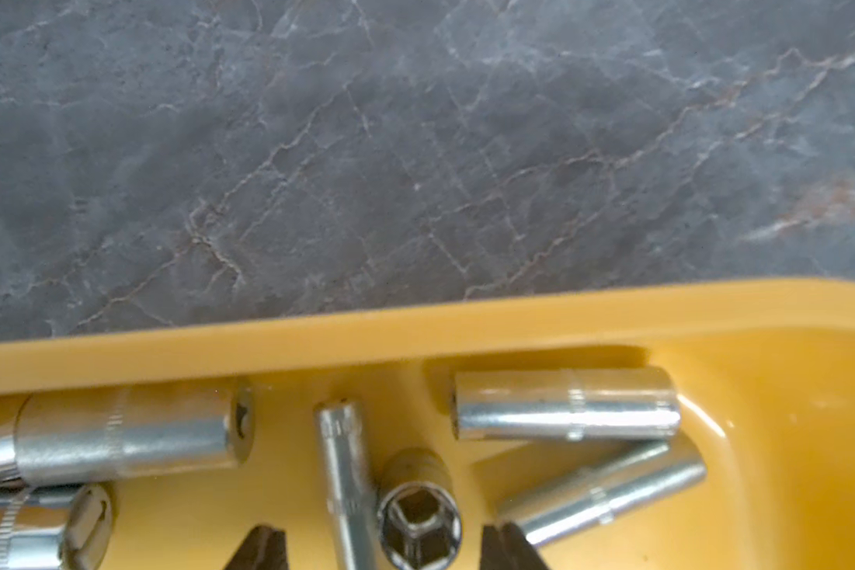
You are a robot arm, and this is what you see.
Q1. Work out how long the shiny socket at <539, 403> is. Report lengths in metres.
A1. around 0.049 m

Q2. What's the depth of the shiny socket at <539, 403> in this frame? Report lengths in metres.
A2. around 0.112 m

